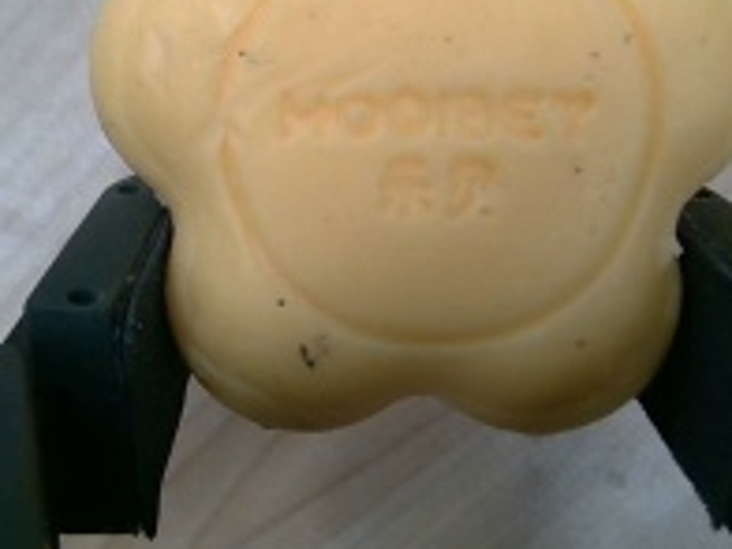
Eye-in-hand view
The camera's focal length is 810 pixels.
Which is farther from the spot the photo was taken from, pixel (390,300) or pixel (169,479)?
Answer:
pixel (169,479)
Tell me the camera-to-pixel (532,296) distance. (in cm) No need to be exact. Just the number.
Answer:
7
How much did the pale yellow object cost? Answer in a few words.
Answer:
Can't tell from the photo.
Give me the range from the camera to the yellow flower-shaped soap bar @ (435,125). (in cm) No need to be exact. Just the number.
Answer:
6
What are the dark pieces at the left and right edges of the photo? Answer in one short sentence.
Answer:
They are the jaws of a gripper.
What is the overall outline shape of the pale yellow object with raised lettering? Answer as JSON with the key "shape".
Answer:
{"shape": "flower"}
